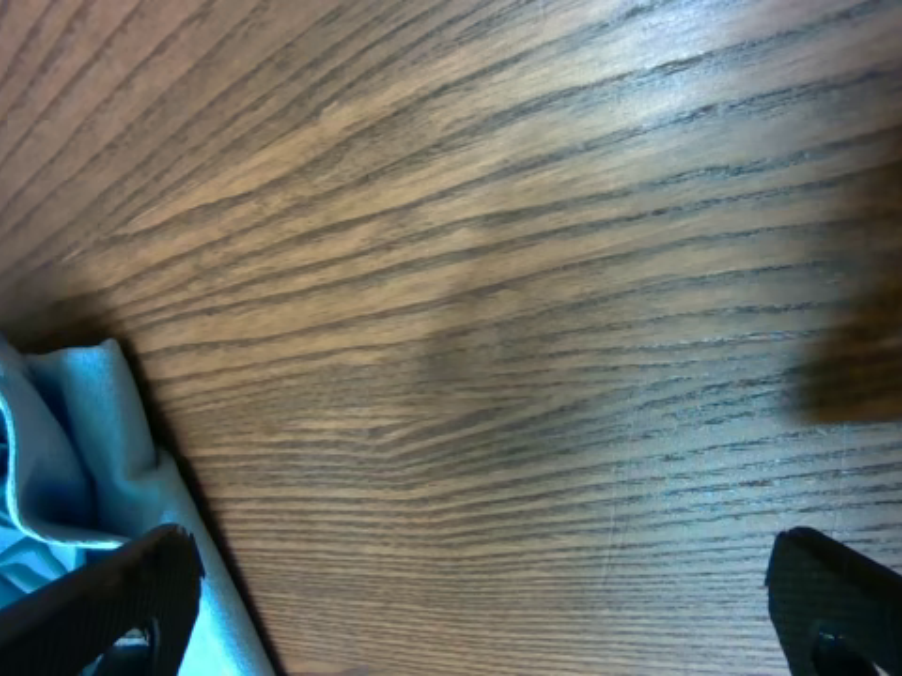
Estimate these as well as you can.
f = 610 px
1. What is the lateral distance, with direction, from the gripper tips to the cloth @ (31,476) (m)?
Left: 0.131 metres
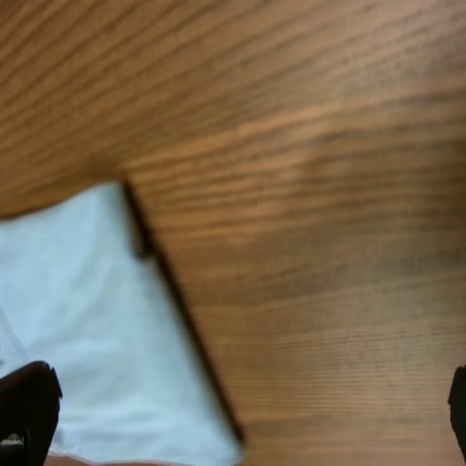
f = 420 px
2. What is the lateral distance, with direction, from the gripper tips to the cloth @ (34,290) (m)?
Left: 0.148 metres
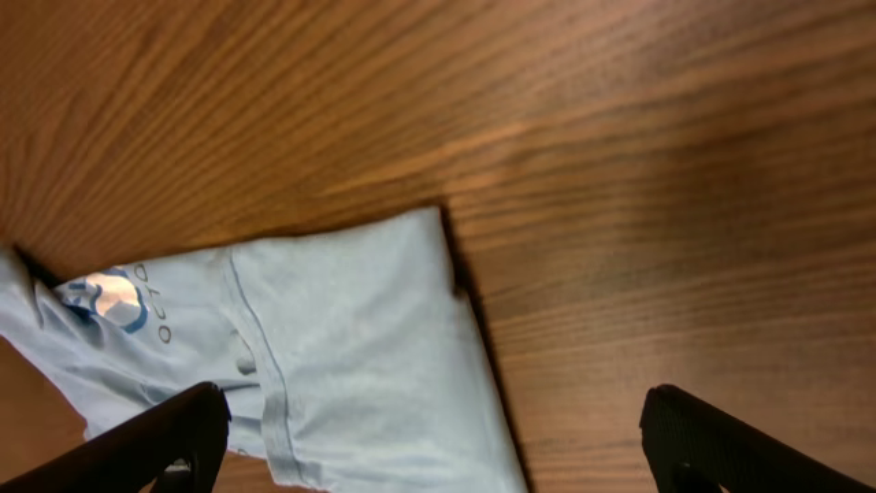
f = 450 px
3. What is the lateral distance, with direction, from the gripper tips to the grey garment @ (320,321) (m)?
Left: 0.066 metres
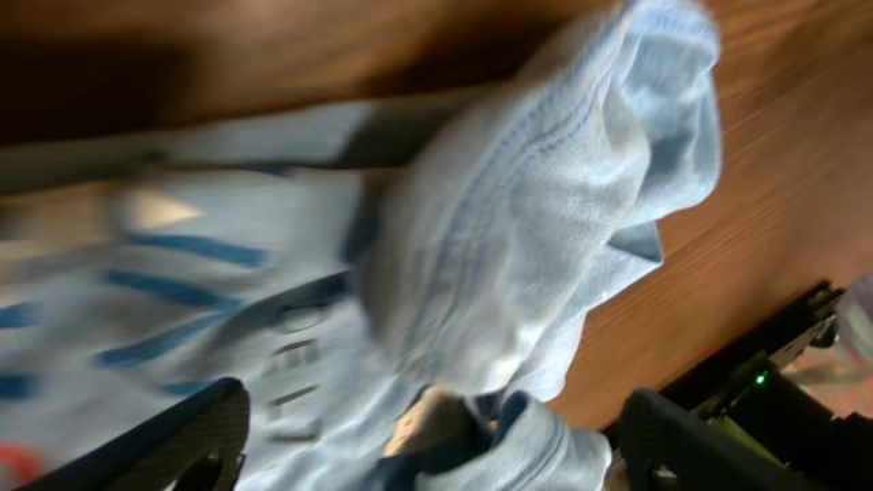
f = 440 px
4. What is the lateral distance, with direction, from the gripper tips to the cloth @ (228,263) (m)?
Left: 0.048 metres
